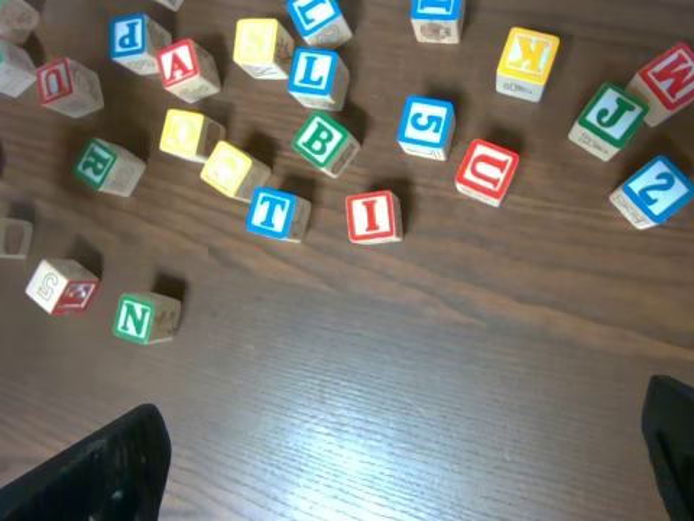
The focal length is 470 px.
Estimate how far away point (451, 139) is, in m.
0.313
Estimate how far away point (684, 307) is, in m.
0.285
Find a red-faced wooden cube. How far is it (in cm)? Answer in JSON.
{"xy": [67, 80], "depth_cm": 34.5}
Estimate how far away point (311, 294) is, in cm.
33.2
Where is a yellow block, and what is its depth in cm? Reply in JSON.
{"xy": [529, 52], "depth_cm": 27.9}
